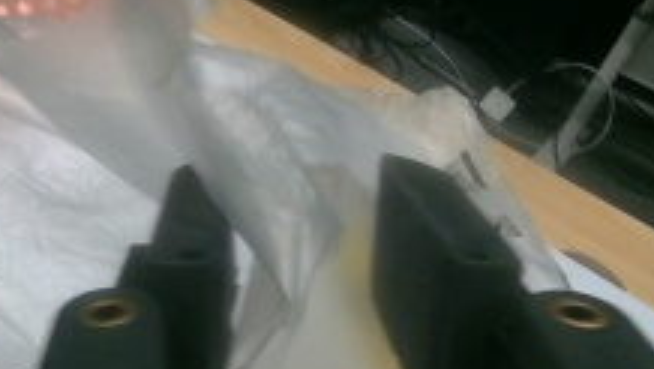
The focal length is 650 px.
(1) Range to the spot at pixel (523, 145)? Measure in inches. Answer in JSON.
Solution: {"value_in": 65.8}
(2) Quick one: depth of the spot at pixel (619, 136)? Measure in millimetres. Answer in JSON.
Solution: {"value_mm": 1838}
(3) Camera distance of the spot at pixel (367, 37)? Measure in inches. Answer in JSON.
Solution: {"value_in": 76.1}
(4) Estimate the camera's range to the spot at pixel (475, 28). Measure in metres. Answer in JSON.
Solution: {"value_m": 1.921}
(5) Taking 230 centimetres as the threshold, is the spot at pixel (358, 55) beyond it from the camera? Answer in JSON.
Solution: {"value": false}
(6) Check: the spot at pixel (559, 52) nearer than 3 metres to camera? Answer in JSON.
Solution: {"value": true}
